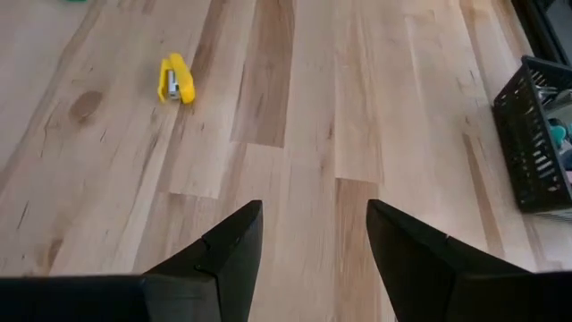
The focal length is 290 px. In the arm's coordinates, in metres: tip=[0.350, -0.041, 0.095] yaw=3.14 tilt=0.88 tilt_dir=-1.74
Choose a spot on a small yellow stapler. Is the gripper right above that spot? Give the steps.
Small yellow stapler: at (175, 88)
Where the gripper would land: (277, 261)
Gap right in the image: about -0.087 m
Gap up in the image: about 0.122 m
Image right, in the arm's axes = (cos(yaw), sin(yaw)) = (cos(3.14), sin(3.14)) = (-1.000, 0.002)
Image up, in the arm's axes = (-sin(yaw), cos(yaw)) = (-0.002, -1.000)
Move = gap right * image right + gap up * image up = -0.087 * (-1.000, 0.002) + 0.122 * (-0.002, -1.000) = (0.087, -0.122) m
New position = tip + move = (0.350, -0.041) + (0.087, -0.122) = (0.437, -0.163) m
Distance to move = sqrt(0.087^2 + (-0.122)^2) = 0.150 m
Lined up (within 0.02 m)? 0.150 >= 0.02, so no
